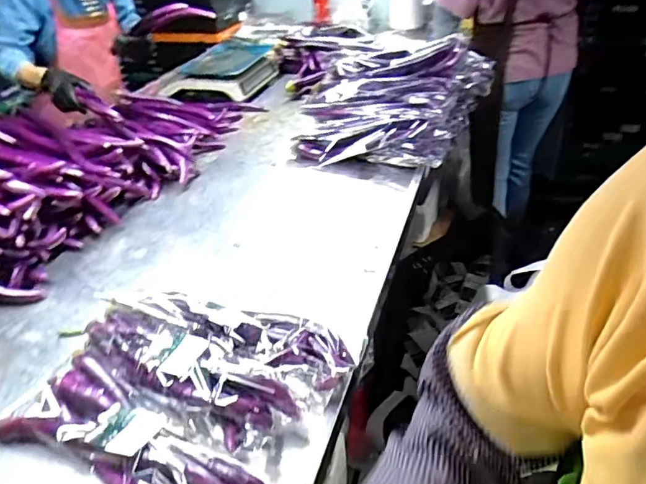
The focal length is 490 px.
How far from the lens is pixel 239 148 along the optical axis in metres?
1.443

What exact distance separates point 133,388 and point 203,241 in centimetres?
61.2

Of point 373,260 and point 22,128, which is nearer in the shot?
point 22,128

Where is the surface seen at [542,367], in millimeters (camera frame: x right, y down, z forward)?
(131, 75, 293)

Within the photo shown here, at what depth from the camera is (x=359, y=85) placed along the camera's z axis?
1.416m

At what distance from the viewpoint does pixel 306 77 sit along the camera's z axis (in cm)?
189.9

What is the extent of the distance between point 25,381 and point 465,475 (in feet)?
2.203

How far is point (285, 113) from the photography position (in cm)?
163.9

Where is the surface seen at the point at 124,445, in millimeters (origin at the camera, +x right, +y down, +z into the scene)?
(-225, 232, 561)

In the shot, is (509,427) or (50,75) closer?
(509,427)

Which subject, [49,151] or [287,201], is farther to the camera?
[287,201]

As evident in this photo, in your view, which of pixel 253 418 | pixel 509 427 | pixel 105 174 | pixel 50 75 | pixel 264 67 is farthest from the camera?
pixel 264 67

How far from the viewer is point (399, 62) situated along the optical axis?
4.740ft

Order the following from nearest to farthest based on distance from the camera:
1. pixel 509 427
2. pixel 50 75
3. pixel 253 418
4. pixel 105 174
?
1. pixel 509 427
2. pixel 253 418
3. pixel 105 174
4. pixel 50 75

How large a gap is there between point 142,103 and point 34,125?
0.423 meters

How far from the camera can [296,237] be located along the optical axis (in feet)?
4.553

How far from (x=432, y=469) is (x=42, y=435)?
51.3 centimetres

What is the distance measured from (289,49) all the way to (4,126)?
120.6 centimetres

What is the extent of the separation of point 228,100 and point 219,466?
1408mm

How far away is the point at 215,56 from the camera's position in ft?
6.892

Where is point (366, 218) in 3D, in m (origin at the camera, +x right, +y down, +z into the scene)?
(0.120, -0.066, 1.361)

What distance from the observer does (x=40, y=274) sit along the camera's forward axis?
3.045ft

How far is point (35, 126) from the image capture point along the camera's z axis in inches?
45.11
